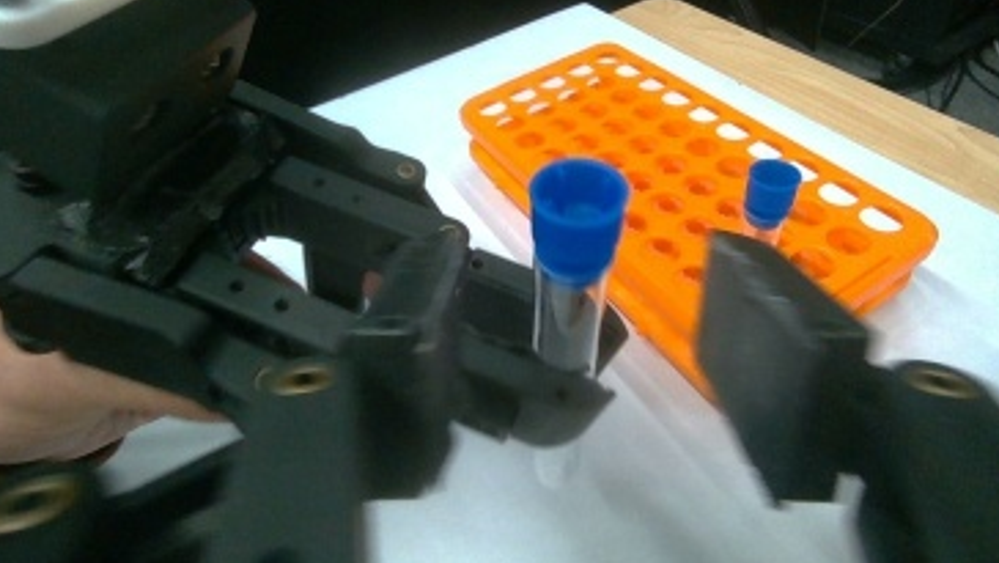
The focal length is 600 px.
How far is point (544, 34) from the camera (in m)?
0.536
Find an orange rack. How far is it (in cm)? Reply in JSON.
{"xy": [599, 105], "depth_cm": 35.9}
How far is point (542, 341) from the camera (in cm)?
12.1
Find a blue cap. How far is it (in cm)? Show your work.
Pixel: (577, 190)
Endpoints: (533, 222), (621, 222)
Apparent size = 621 - 533 = 88 px
Physical size ~ 1.2 cm
Depth = focal length * physical size / apparent size = 600 * 1.2 / 88 = 8.2 cm
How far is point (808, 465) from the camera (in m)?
0.072
